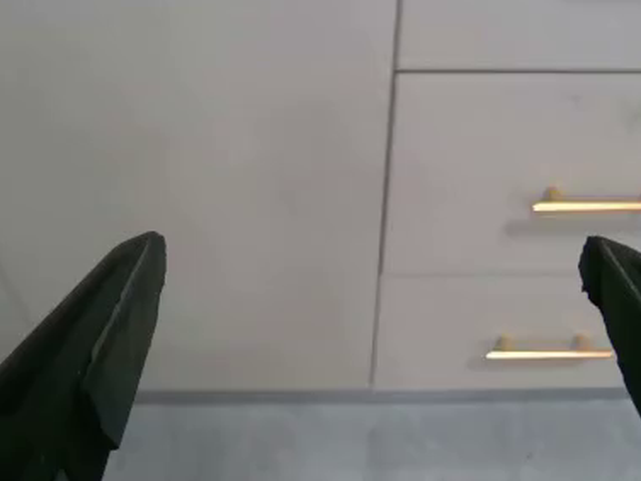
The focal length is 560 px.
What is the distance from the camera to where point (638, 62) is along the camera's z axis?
1.527 ft

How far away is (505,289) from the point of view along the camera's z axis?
2.212 feet

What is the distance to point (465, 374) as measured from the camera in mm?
814

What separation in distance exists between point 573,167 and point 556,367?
38.8 cm

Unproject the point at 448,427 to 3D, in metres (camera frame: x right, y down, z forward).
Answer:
(0.179, 0.262, 0.769)

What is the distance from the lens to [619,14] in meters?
0.437

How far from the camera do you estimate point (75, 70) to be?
462mm

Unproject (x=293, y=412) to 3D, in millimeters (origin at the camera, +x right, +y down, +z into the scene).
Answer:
(-39, 247, 794)

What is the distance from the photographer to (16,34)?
439 mm

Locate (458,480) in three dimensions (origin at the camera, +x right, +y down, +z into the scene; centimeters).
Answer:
(18.0, 31.4, 71.3)

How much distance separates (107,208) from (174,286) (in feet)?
0.418

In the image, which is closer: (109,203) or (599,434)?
(109,203)

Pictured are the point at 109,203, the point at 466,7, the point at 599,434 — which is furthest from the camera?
the point at 599,434

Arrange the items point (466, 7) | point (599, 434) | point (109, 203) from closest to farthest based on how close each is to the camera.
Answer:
1. point (466, 7)
2. point (109, 203)
3. point (599, 434)

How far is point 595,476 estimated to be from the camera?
716mm

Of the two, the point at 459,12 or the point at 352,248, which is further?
the point at 352,248

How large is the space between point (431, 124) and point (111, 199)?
0.318 m

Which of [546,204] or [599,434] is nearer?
[546,204]

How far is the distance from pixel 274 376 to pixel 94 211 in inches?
14.42

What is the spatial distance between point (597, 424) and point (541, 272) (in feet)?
0.931

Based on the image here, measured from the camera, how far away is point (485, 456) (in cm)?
73.7

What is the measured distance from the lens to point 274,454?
2.456 ft

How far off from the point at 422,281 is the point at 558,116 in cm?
24.6
